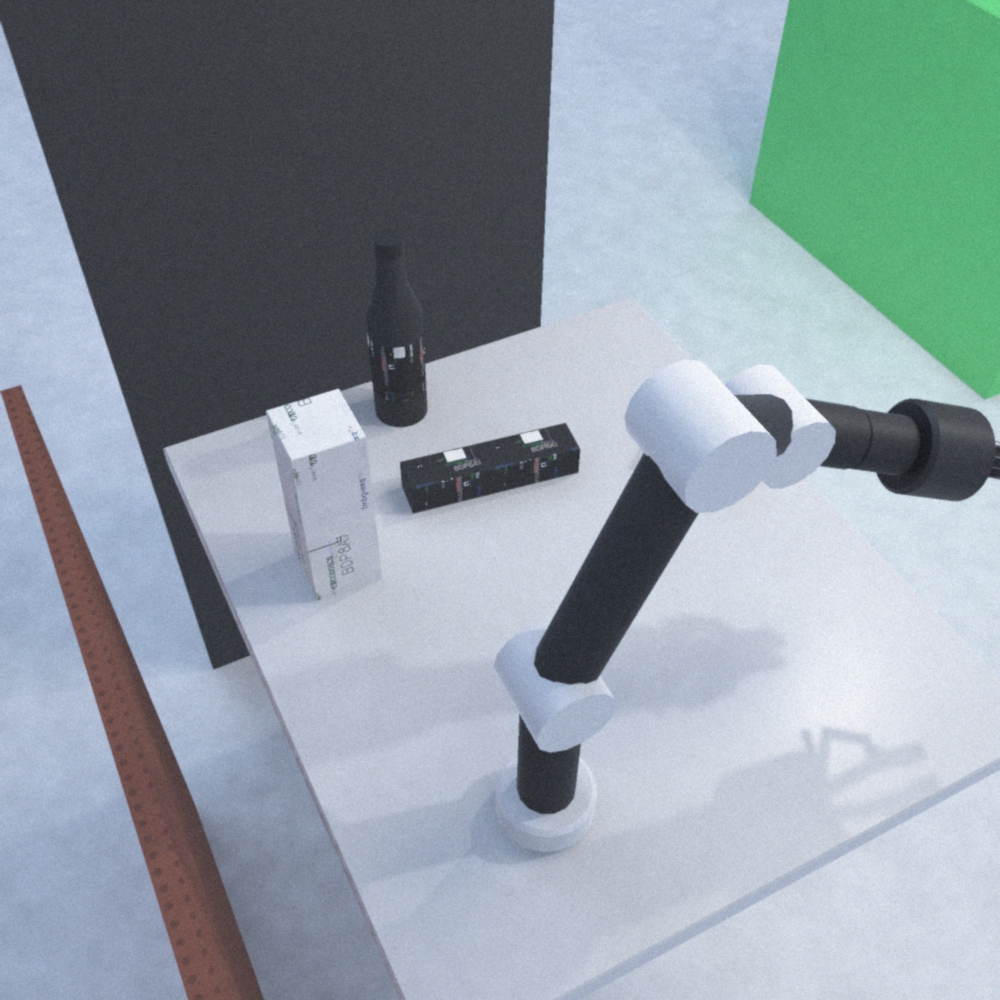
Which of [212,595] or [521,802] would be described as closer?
[521,802]

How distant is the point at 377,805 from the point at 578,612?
31.3cm

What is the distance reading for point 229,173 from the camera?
130.6cm

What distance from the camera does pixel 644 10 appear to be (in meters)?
3.718

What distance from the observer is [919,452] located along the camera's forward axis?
2.749ft

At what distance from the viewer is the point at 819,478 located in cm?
224.0

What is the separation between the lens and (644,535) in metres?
0.680

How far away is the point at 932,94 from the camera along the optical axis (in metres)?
2.248

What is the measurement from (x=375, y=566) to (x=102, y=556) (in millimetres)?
1194

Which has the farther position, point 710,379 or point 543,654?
point 543,654

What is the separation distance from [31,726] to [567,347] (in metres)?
1.146

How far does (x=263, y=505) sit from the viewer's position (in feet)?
3.804

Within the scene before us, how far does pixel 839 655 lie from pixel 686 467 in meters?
0.489

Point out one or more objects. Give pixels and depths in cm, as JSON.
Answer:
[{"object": "box", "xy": [327, 492], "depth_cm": 97.6}]

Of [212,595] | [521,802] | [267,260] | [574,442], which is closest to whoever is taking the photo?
[521,802]

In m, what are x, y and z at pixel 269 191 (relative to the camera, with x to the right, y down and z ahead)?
(-0.282, -0.377, 1.346)

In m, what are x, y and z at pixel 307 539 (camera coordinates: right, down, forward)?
(-0.176, 0.036, 1.006)

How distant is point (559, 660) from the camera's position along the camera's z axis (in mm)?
751
